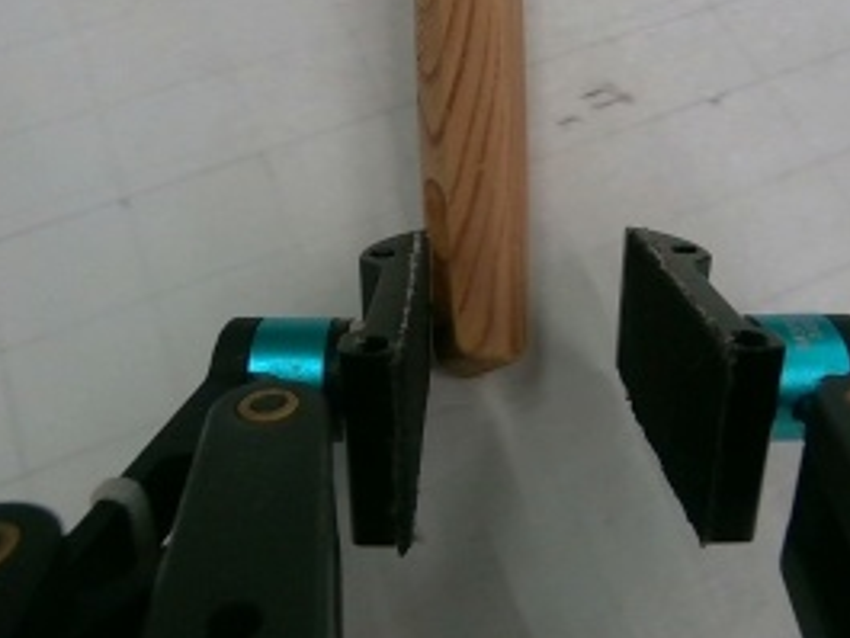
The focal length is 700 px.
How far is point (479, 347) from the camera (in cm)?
9.1
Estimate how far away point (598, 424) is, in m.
0.107
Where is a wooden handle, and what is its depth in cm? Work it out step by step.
Location: (473, 49)
Edge pixels: (421, 126), (524, 126)
Apparent size = 524 - 421 = 103 px
Real size ~ 1.5 cm
Depth = focal length * real size / apparent size = 700 * 1.5 / 103 = 10.2 cm
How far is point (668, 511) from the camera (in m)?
0.103
